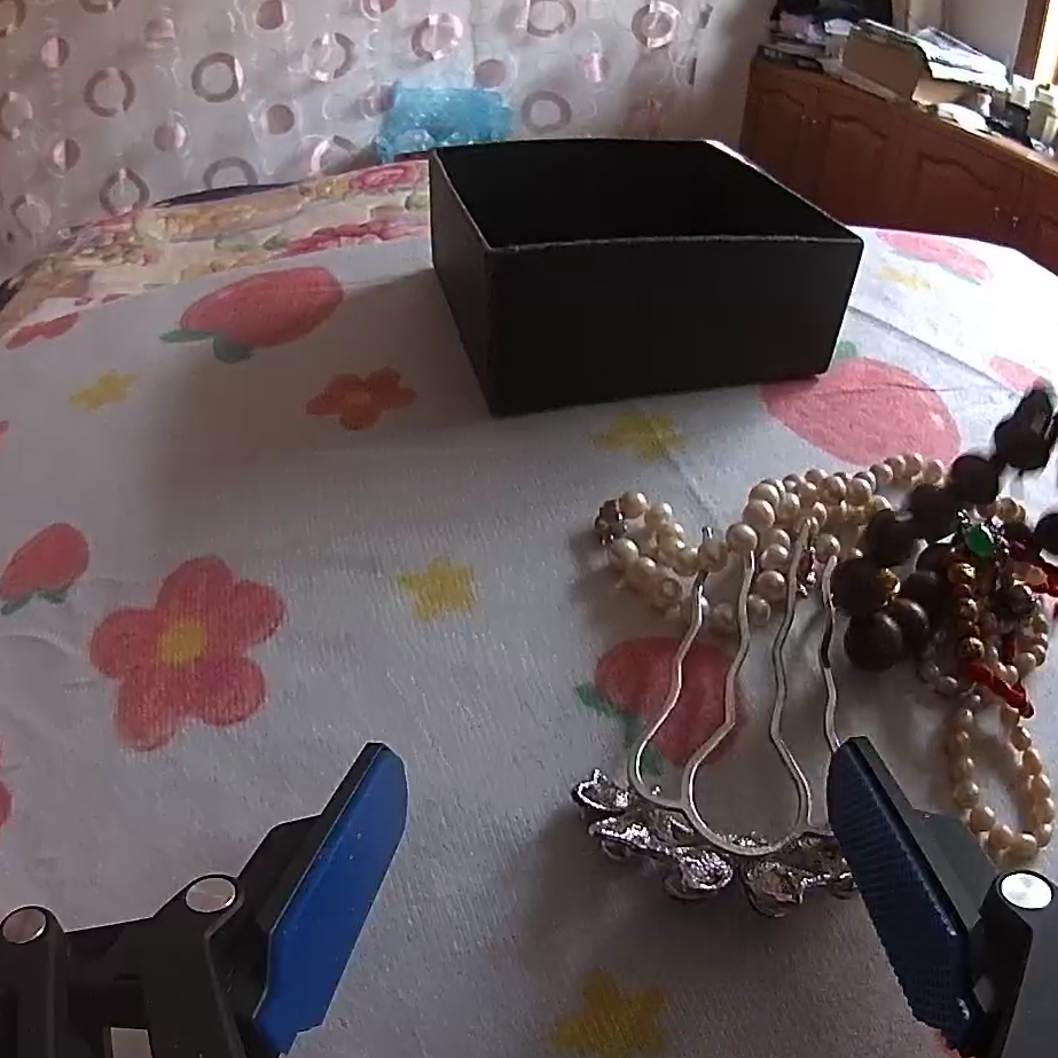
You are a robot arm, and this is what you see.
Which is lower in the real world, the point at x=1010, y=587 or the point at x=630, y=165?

The point at x=1010, y=587.

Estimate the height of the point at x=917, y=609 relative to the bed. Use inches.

0.6 in.

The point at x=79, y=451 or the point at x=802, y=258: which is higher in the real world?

The point at x=802, y=258.

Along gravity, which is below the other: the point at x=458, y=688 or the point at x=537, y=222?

The point at x=458, y=688.

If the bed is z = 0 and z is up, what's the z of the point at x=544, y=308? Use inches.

1.5 in.

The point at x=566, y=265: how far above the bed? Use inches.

2.0 in.

